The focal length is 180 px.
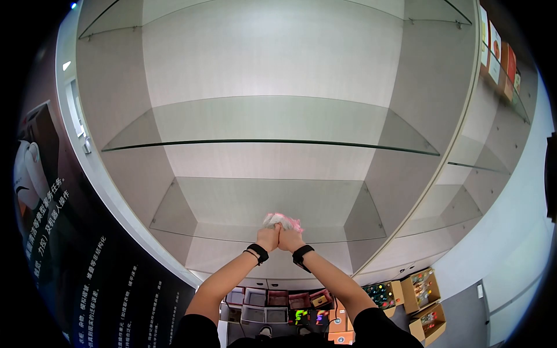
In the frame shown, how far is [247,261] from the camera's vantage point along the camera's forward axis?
40.4 centimetres

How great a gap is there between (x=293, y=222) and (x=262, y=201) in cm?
37.8

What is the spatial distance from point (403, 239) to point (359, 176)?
780 mm

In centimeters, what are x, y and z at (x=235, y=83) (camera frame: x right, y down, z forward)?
(-15.1, -31.0, 54.4)

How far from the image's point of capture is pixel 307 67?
0.53 m

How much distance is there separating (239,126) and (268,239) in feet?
1.35

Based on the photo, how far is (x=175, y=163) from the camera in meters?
0.78

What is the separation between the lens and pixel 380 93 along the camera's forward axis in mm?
550

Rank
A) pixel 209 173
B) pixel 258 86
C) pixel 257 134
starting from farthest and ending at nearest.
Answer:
1. pixel 209 173
2. pixel 257 134
3. pixel 258 86

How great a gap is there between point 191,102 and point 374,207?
2.860 ft

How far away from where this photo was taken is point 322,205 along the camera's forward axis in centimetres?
99.3

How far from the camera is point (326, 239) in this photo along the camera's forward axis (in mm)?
1243

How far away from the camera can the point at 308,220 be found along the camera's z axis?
108.7cm

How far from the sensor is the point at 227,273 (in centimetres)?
35.8

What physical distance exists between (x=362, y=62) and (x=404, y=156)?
0.37 meters

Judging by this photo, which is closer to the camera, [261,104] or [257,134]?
[261,104]

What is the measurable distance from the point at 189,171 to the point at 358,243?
0.97 meters

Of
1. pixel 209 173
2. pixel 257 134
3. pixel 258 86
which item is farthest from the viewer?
pixel 209 173

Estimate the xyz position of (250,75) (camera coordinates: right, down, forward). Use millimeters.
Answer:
(-99, -332, 533)

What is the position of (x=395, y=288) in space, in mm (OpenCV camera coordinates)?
(976, 966, 1032)

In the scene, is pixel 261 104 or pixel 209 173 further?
pixel 209 173

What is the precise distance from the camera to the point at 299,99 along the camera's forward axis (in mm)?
584
